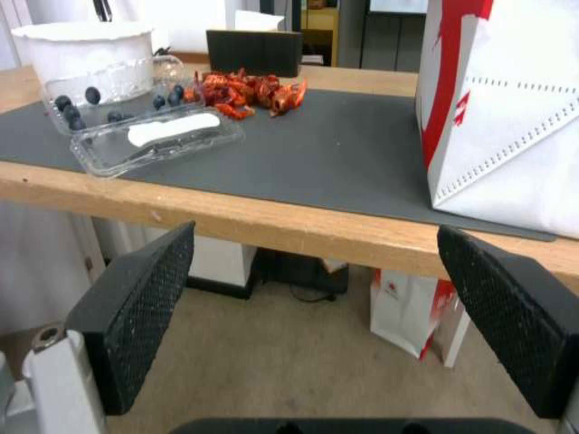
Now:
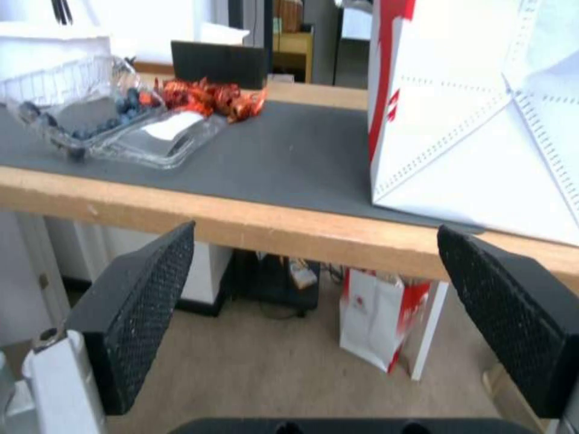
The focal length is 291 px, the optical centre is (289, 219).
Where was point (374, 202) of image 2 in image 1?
[435, 206]
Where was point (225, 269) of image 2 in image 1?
[255, 253]
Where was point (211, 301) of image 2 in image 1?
[243, 284]
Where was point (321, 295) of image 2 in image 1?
[351, 278]
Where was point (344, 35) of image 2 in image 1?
[372, 9]
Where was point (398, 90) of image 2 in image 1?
[468, 93]
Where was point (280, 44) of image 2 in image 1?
[308, 22]
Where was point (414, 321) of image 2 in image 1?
[448, 309]
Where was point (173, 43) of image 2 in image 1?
[208, 32]
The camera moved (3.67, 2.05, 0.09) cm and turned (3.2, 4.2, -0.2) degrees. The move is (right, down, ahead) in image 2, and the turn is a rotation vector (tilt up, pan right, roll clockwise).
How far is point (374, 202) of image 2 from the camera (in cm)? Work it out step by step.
In image 1: (435, 206)
Lens distortion: small
Without the rotation = (435, 206) rotated by (-3.2, -4.2, 0.2) degrees = (409, 223)
Parallax in x = 409 - 374 = 35 px
Pixels from centre = 409 - 289 = 120 px
Depth = (focal length × move right - pixels from centre × move ahead) / parallax = (291 × 3.67 - 120 × 0.09) / 35 = (1067.97 - 10.8) / 35 = 1057.17 / 35 = 30.2 cm
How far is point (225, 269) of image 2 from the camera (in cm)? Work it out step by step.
In image 1: (255, 253)
Lens distortion: small, but non-square pixels can throw off triangulation
Depth by eye ≈ 135.9 cm
